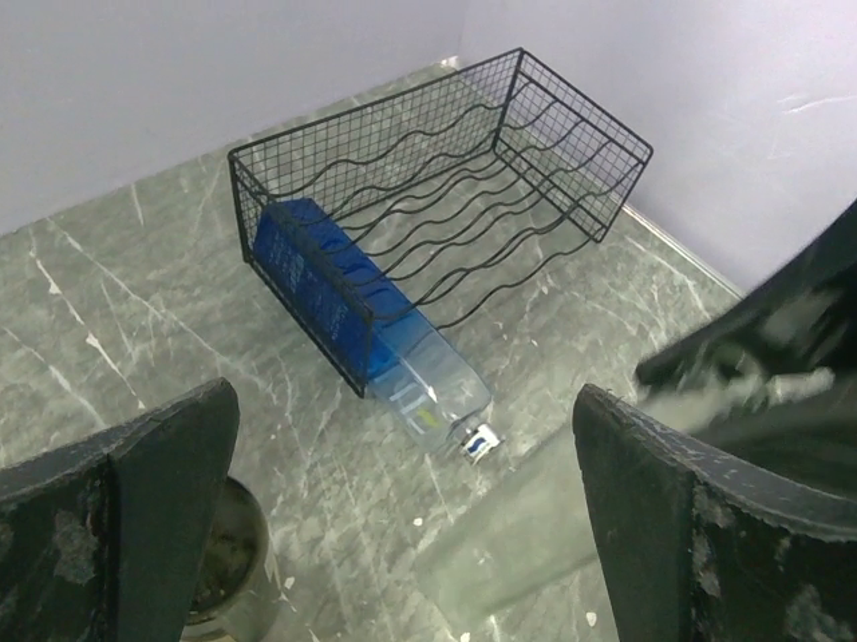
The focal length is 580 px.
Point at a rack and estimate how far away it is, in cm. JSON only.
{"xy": [473, 173], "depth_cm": 74.5}
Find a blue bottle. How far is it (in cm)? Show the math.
Location: (422, 377)
Edge pixels: (261, 213), (485, 453)
Apparent size = sqrt((485 - 261)^2 + (453 - 213)^2) = 328 px
Actual size: about 30.6 cm
Depth = focal length * actual size / apparent size = 580 * 30.6 / 328 = 54.1 cm
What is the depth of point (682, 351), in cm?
21.3
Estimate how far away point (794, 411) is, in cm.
17.7
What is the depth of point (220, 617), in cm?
27.7
